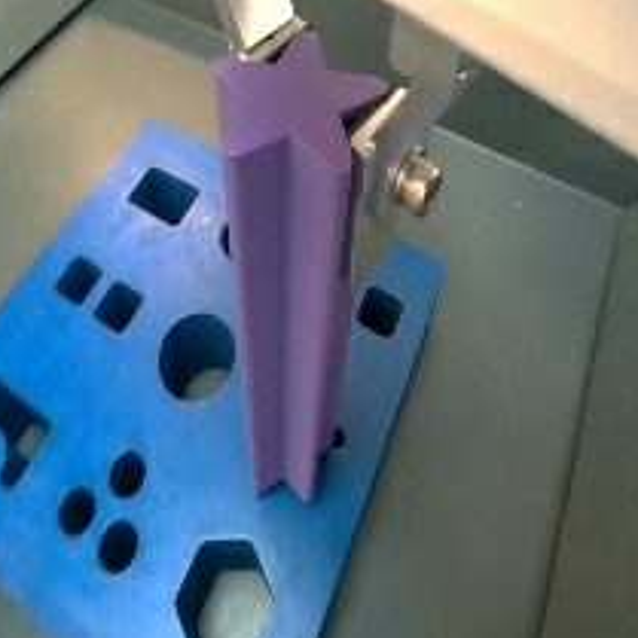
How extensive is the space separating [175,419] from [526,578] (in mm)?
204

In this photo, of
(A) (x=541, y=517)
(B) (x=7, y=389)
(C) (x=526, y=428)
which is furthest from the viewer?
(C) (x=526, y=428)

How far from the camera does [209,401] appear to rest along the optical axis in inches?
10.02

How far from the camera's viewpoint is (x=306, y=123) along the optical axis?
0.366 ft

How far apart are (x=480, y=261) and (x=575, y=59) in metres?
0.305

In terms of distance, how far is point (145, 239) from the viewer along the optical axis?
0.301 meters

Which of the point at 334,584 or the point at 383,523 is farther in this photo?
the point at 383,523

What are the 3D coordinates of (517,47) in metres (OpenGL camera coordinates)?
(0.030, 0.031, -0.073)

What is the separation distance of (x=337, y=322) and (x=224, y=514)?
12.3cm

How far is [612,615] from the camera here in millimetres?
232

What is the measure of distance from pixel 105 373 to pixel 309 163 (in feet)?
0.648

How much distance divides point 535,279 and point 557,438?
0.093 metres

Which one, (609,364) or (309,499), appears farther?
(609,364)

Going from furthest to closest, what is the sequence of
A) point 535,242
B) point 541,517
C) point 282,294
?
1. point 535,242
2. point 541,517
3. point 282,294

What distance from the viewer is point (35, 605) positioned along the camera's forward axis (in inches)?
8.24

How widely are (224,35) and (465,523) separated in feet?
1.351

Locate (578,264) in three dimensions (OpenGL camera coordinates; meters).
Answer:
(0.192, 0.031, -0.362)

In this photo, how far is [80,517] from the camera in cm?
24.4

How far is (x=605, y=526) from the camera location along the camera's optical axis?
10.11 inches

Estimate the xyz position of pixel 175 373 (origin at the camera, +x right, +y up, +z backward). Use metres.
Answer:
(-0.089, -0.026, -0.291)

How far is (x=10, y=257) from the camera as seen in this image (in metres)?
0.357

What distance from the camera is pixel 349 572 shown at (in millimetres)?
268

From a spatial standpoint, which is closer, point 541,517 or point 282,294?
point 282,294
